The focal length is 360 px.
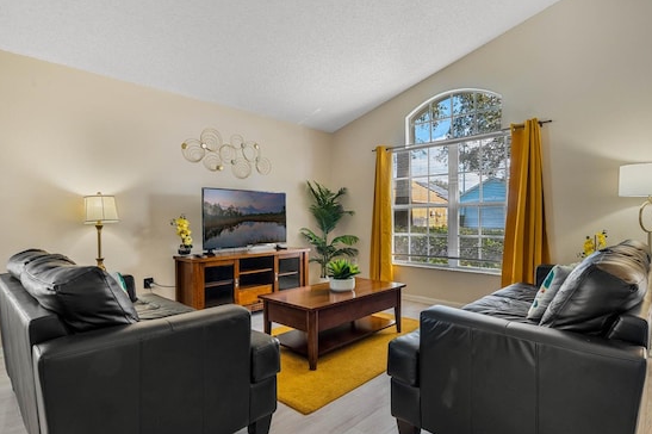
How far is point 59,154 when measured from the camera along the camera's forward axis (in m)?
3.28

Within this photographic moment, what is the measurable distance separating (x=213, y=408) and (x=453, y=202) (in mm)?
3712

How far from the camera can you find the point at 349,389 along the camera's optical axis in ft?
7.55

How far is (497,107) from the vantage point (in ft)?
13.6

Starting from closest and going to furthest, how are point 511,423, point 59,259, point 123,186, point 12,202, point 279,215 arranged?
point 511,423 → point 59,259 → point 12,202 → point 123,186 → point 279,215

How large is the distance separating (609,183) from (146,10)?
4245mm

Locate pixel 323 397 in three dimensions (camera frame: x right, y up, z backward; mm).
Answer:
(-13, -1092, -2191)

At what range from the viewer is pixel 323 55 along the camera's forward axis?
146 inches

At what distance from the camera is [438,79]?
4.60 m

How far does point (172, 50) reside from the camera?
10.9 ft

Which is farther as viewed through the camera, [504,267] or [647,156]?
[504,267]

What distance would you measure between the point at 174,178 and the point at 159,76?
1033 millimetres

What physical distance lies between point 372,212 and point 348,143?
1168 millimetres

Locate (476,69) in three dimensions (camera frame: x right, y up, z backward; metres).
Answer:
(1.77, 1.73, -4.27)

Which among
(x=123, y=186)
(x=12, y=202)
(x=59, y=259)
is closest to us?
(x=59, y=259)

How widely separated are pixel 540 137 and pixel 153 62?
3.90 metres

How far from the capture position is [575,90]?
11.7 ft

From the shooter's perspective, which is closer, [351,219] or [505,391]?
[505,391]

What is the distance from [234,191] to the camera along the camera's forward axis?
4.28 metres

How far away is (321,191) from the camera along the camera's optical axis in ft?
17.9

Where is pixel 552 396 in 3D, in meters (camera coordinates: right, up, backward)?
(0.83, -0.66, -1.32)

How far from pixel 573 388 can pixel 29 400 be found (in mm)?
2096

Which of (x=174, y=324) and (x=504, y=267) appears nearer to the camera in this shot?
(x=174, y=324)
